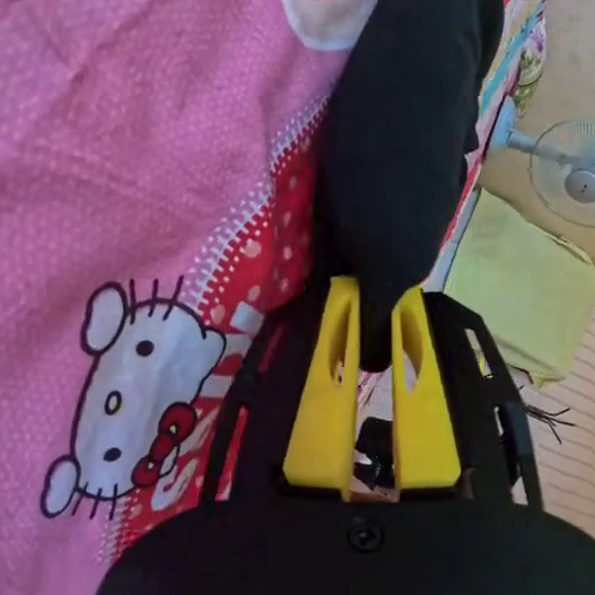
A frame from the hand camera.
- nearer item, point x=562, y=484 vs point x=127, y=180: Point x=127, y=180
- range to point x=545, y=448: 1.76 metres
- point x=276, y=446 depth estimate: 0.07 metres
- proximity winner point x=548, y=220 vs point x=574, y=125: Point x=574, y=125
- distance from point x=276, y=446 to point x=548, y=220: 2.41 metres
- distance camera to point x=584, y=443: 1.69 metres
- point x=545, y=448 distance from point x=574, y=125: 2.27 metres
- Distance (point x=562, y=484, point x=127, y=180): 3.04 metres
